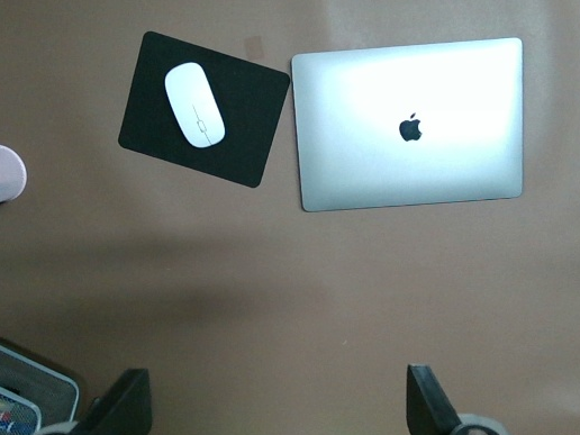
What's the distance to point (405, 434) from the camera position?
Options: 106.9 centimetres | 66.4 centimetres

66.4 centimetres

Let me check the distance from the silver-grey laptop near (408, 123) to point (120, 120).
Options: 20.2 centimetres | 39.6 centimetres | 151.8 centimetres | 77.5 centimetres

39.6 centimetres

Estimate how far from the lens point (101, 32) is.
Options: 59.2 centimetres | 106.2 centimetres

59.2 centimetres

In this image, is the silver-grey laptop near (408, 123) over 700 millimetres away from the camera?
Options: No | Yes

No

